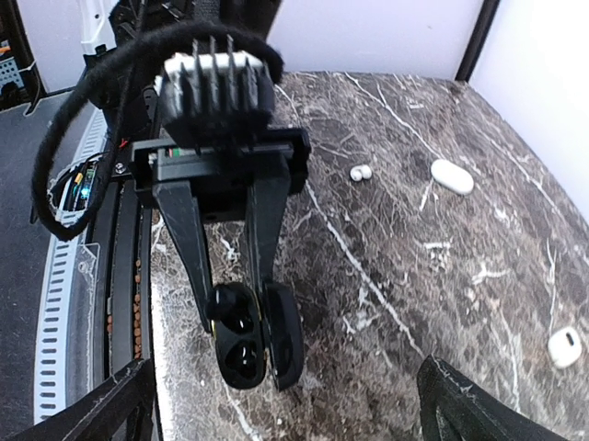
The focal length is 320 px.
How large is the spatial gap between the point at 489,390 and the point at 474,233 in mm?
199

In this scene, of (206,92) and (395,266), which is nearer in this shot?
(206,92)

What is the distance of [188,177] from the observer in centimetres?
14.9

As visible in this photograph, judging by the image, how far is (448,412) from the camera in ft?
0.240

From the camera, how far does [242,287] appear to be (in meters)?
0.145

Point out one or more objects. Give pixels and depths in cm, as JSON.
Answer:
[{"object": "case", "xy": [241, 348], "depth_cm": 13.6}]

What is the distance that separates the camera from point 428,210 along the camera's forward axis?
14.73 inches

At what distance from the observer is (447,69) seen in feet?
2.245

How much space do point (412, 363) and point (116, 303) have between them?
287mm

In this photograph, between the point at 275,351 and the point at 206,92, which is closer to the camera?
the point at 206,92

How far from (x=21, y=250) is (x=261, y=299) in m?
0.331

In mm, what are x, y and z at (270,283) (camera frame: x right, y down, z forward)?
(-7, 29, 147)

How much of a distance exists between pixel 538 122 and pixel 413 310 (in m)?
0.552

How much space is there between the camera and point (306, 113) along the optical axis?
478 mm

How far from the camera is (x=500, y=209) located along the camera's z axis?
0.390m

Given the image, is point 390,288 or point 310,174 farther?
point 310,174

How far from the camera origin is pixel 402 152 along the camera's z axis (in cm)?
44.0

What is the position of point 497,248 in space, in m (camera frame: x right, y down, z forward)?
(0.275, 0.035, 0.347)
